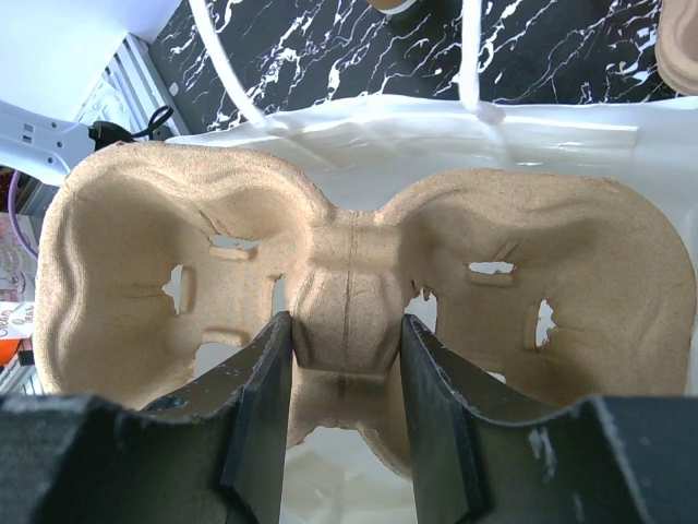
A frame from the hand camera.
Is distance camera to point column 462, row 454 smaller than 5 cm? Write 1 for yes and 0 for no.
0

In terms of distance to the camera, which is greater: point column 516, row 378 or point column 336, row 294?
point column 516, row 378

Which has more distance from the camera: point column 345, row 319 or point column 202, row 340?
point column 202, row 340

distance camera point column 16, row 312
72.1 cm

